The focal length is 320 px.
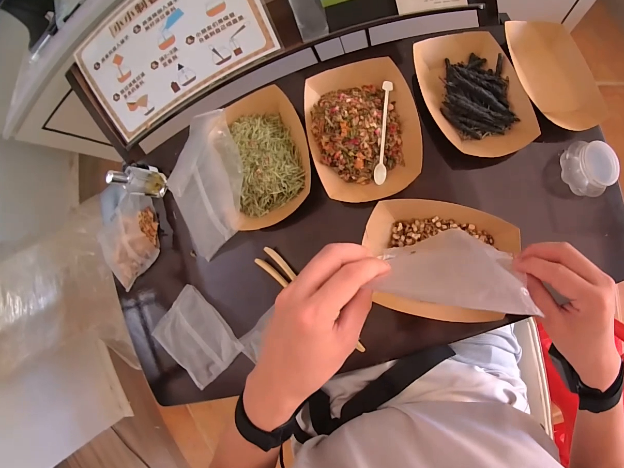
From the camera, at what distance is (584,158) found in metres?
0.245

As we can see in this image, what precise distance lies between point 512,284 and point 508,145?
0.193 m

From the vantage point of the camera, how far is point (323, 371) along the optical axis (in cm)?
23.0

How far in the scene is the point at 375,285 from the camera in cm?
23.6

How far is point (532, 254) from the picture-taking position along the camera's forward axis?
0.722 ft

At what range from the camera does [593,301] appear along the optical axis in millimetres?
162

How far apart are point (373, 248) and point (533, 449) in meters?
0.261

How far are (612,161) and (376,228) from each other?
29.4cm

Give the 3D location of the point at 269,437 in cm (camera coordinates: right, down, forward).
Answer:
(-4.7, 17.2, 23.6)

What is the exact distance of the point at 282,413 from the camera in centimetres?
23.1

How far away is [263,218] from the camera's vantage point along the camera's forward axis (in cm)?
38.1

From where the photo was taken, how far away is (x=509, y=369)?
1.183ft

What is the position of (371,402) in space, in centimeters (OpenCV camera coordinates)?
(6.3, 19.6, 33.1)

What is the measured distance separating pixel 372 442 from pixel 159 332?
35.0cm

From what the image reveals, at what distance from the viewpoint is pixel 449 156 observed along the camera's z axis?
37.6 centimetres

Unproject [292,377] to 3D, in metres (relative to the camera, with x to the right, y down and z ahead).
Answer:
(-0.018, 0.104, 0.220)

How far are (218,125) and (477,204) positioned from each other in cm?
465.0

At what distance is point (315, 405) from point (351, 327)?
0.684ft
